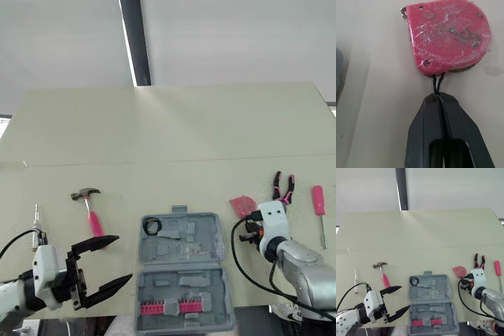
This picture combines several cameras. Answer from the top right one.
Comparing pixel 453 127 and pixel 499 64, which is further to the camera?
pixel 499 64

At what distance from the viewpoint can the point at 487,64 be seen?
107 mm

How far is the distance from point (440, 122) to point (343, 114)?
0.077m

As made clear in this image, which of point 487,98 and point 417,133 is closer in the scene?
point 417,133

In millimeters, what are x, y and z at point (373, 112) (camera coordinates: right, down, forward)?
(-34, 21, 103)

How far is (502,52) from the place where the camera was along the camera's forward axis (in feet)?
0.356

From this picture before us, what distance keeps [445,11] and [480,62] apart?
4.8cm

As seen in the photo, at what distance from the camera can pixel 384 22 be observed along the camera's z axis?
0.124 meters

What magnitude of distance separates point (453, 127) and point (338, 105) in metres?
0.088

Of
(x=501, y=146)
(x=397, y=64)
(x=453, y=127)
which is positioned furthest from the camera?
(x=397, y=64)

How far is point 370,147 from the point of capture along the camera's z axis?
96mm

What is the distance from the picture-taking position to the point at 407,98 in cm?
10.4

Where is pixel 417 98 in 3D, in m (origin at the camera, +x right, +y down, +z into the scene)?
(-0.002, 0.011, 0.103)

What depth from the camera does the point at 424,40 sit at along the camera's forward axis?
98mm

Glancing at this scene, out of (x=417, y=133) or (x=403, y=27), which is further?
(x=403, y=27)

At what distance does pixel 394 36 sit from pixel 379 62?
0.026 m

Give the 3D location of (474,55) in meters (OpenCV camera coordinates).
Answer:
(0.037, -0.020, 0.094)

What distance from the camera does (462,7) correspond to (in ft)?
0.341

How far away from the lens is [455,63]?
0.303ft

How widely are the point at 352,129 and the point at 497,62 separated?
0.397ft

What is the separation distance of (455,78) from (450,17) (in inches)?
1.80

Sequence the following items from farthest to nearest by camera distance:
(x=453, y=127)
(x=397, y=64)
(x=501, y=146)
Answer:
(x=397, y=64), (x=501, y=146), (x=453, y=127)

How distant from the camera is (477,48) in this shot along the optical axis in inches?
3.75
